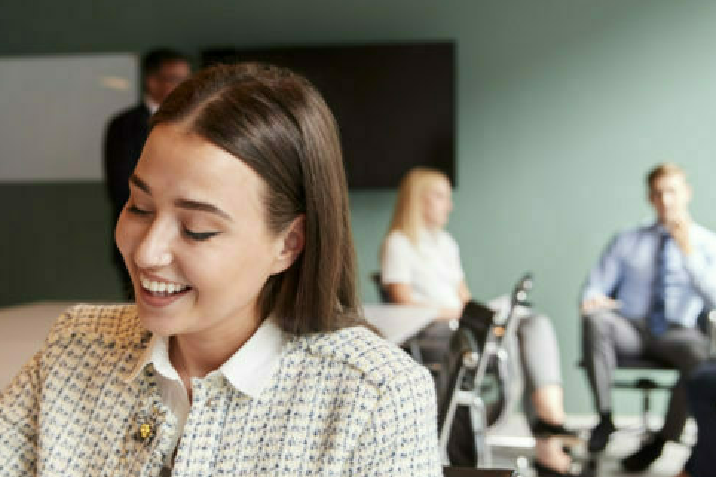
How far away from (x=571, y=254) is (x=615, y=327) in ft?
3.03

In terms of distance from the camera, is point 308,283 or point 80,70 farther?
point 80,70

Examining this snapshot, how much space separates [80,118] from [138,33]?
55 centimetres

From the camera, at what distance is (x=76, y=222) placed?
614cm

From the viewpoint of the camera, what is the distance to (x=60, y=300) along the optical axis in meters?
6.04

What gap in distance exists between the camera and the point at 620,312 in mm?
5053

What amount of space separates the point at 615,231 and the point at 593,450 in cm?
144

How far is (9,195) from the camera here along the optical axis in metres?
6.18

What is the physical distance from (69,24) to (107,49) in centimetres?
26

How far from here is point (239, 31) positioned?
6028 millimetres

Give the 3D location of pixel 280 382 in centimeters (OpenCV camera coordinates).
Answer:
(-8, 15, 118)

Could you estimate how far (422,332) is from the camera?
433 centimetres

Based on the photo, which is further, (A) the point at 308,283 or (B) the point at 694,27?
(B) the point at 694,27

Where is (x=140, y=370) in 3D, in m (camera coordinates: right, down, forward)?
(-0.23, 0.14, 1.21)

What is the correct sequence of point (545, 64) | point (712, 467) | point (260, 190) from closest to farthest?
1. point (260, 190)
2. point (712, 467)
3. point (545, 64)

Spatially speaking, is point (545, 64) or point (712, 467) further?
point (545, 64)

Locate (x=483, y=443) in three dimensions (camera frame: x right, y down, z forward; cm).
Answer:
(38, 63, 352)

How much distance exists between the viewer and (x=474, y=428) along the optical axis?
11.4ft

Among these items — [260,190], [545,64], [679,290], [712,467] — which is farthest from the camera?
[545,64]

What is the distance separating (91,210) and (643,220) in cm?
287

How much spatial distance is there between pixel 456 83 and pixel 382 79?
383mm

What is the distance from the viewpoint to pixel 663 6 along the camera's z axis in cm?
578

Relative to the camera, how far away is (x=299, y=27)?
5.97 meters
